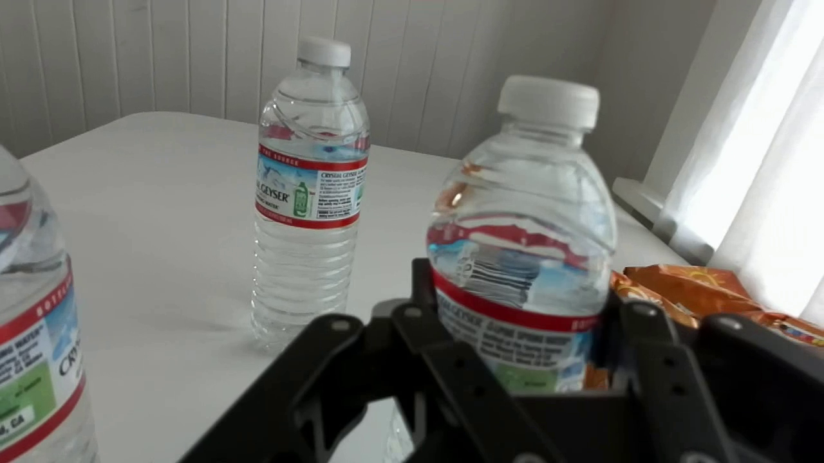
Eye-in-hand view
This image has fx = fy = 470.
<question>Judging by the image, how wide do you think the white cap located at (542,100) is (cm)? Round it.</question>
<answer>1</answer>
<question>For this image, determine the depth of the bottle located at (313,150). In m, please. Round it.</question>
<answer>0.25</answer>
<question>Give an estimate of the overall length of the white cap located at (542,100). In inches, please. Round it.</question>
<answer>1</answer>
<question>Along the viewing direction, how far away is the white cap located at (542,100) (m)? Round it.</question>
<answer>0.13</answer>
